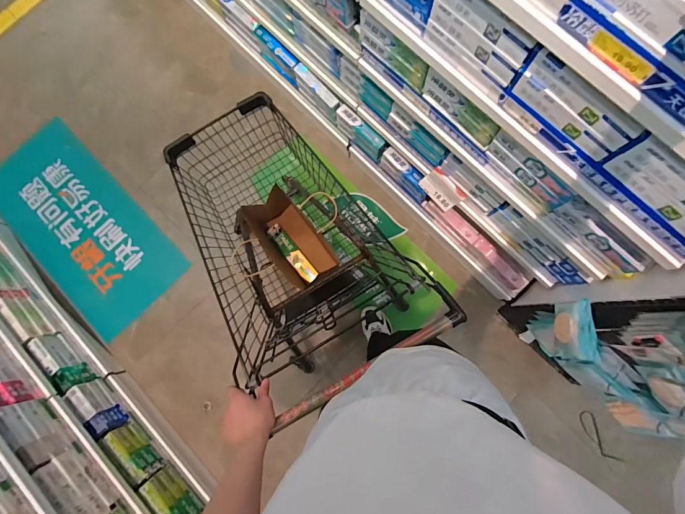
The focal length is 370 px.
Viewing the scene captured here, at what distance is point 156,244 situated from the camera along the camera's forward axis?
66.04 inches

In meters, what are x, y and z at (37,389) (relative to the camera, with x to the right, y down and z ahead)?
(-1.021, 0.444, 1.204)

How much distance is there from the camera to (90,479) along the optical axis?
3.666 ft

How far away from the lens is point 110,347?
1544 mm

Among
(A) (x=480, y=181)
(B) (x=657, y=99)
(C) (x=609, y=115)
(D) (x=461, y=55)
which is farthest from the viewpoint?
(A) (x=480, y=181)

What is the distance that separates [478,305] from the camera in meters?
1.52

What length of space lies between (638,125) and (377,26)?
0.63 meters

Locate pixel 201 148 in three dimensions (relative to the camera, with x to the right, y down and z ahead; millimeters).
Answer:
(-401, -307, 1033)

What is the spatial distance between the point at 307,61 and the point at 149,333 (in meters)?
1.27

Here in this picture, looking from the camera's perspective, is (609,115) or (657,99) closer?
(657,99)

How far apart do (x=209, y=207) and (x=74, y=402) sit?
33.99 inches

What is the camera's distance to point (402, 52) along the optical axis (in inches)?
36.71

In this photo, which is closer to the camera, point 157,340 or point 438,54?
point 438,54

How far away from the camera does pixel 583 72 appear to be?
0.61 metres

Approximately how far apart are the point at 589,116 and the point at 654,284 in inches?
16.70

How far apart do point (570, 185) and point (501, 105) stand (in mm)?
230

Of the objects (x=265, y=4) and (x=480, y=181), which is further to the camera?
(x=265, y=4)

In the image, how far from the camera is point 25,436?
3.448ft

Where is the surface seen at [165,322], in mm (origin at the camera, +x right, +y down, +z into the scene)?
(-762, 282, 1554)

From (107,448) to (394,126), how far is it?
58.08 inches

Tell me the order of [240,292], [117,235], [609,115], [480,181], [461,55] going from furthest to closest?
[117,235] > [480,181] > [240,292] > [461,55] > [609,115]

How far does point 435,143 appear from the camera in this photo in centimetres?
113.4

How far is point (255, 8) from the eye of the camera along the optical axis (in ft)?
4.66
